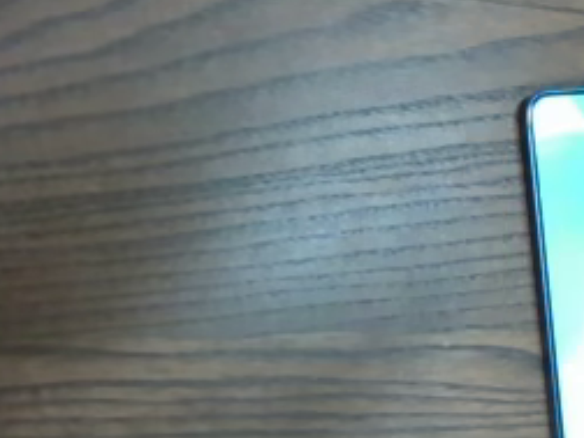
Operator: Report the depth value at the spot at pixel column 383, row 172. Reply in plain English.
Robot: Around 26.7 cm.
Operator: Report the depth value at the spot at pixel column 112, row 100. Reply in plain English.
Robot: Around 26.0 cm.
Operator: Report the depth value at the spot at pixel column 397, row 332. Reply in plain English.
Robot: Around 26.6 cm.
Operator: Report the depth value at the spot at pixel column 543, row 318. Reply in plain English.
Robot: Around 27.1 cm.
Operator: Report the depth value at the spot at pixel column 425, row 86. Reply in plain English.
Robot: Around 27.0 cm.
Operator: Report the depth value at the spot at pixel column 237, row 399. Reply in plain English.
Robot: Around 26.1 cm.
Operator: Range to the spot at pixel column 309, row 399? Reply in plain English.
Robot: 26.3 cm, roughly.
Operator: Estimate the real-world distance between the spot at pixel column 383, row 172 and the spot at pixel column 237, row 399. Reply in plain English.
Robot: I get 9.2 cm.
